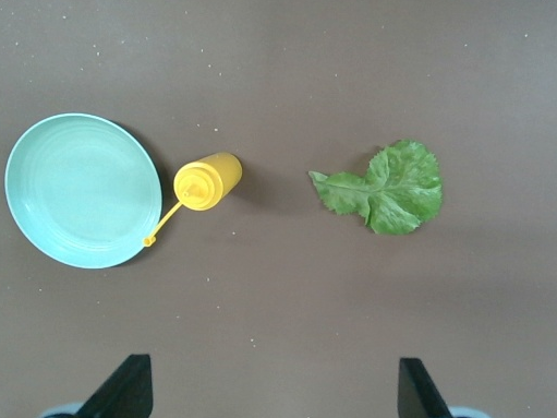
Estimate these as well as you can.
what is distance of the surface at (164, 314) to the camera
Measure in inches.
Around 23.7in.
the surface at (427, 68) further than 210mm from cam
Yes.
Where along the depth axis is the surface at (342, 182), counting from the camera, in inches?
Around 21.0in.
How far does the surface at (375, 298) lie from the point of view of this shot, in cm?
Around 57.1cm.
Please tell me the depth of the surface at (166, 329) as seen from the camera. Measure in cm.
Around 60.6cm.
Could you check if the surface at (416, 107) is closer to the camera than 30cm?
No.
